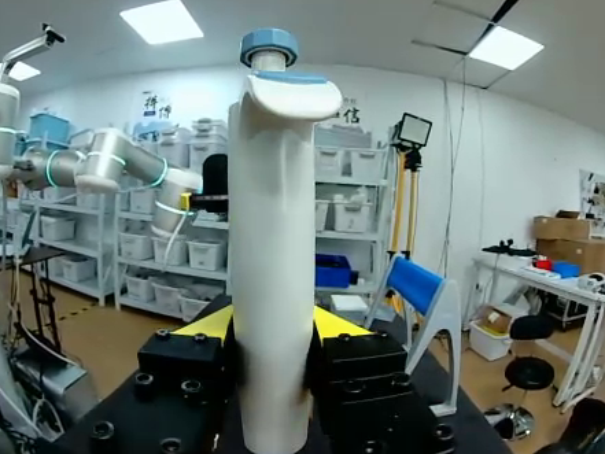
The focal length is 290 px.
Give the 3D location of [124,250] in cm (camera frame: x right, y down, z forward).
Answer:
(-161.2, 24.1, 227.6)

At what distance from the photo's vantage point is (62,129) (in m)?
2.581

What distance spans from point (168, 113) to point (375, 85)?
2.228 m

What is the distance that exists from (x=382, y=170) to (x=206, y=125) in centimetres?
146.7

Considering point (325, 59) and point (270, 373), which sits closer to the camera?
point (270, 373)

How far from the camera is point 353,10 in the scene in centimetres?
171.0

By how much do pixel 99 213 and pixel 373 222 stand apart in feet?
8.402

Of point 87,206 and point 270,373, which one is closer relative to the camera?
point 270,373

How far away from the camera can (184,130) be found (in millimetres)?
2243

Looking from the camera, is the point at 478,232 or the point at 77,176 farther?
the point at 478,232

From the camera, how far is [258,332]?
0.074 m

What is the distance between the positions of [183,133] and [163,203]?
74.19 inches

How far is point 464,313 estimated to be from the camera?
2.751 m

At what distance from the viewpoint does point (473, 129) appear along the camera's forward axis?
2661 millimetres

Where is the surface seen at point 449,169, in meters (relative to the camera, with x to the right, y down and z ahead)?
(1.527, -0.561, 2.676)

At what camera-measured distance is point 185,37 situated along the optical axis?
6.774 feet

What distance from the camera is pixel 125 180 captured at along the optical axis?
260.2 centimetres

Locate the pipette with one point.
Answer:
(272, 225)
